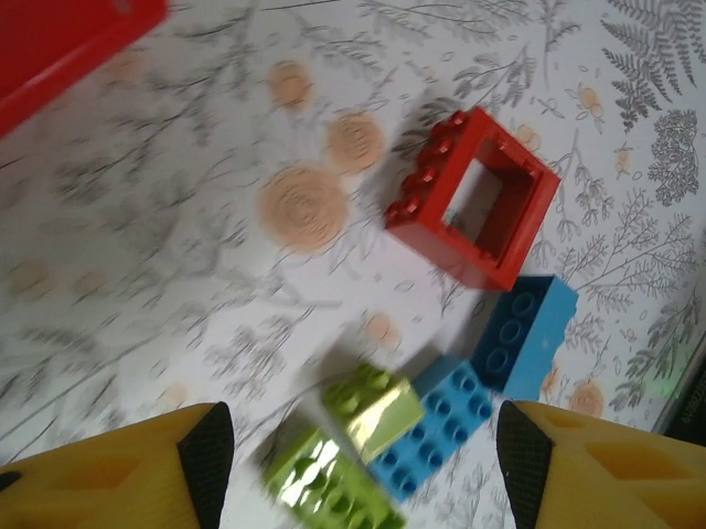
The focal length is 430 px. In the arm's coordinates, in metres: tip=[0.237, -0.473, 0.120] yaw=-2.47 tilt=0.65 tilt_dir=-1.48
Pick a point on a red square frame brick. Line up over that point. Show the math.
Red square frame brick: pixel (474, 200)
Spot straight below the gripper: (274, 363)
Gap right in the image ≈ 0.105 m
Gap up in the image ≈ 0.077 m
Image right, in the arm's axes = (cos(yaw), sin(yaw)) = (cos(-2.47), sin(-2.47)) = (-0.783, -0.622)
Image up, in the arm's axes = (-sin(yaw), cos(yaw)) = (0.622, -0.783)
Move = gap right · image right + gap up · image up = 0.105 · (-0.783, -0.622) + 0.077 · (0.622, -0.783) = (-0.034, -0.126) m
Target = tip + move = (0.237, -0.473) + (-0.034, -0.126) = (0.203, -0.599) m
Length of the move = √((-0.034)² + (-0.126)²) = 0.131 m
Lined up before moving (within 0.02 m)? 0.131 ≥ 0.02, so no
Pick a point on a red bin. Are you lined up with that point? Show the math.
Red bin: pixel (54, 33)
Spot straight below the gripper: (274, 363)
Gap right in the image ≈ -0.074 m
Gap up in the image ≈ 0.108 m
Image right, in the arm's axes = (cos(yaw), sin(yaw)) = (cos(-2.47), sin(-2.47)) = (-0.783, -0.622)
Image up, in the arm's axes = (-sin(yaw), cos(yaw)) = (0.622, -0.783)
Move = gap right · image right + gap up · image up = -0.074 · (-0.783, -0.622) + 0.108 · (0.622, -0.783) = (0.125, -0.039) m
Target = tip + move = (0.237, -0.473) + (0.125, -0.039) = (0.362, -0.512) m
Length of the move = √(0.125² + (-0.039)²) = 0.131 m
Lined up (within 0.02 m)? 0.131 ≥ 0.02, so no
